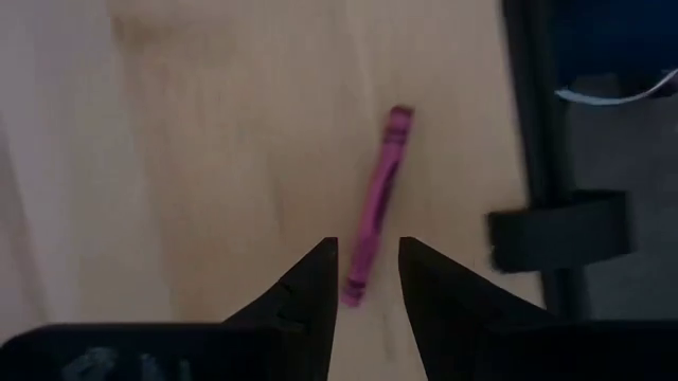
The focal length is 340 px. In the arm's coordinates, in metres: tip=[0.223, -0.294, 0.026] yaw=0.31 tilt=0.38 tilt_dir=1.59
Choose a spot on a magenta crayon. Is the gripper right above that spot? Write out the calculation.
Magenta crayon: pixel (376, 201)
Going straight down, the gripper lands at: (358, 242)
Offset right in the picture ≈ 0.007 m
Offset up in the picture ≈ 0.017 m
Picture right, in the arm's axes = (cos(yaw), sin(yaw)) = (cos(0.31), sin(0.31)) = (0.952, 0.305)
Picture up, in the arm's axes = (-sin(yaw), cos(yaw)) = (-0.305, 0.952)
Move = offset right × picture right + offset up × picture up = 0.007 × (0.952, 0.305) + 0.017 × (-0.305, 0.952) = (0.001, 0.018) m
New position = tip + move = (0.223, -0.294) + (0.001, 0.018) = (0.224, -0.276) m
Distance to move = √(0.001² + 0.018²) = 0.018 m
Lined up (within 0.02 m)? 0.018 < 0.02, so yes
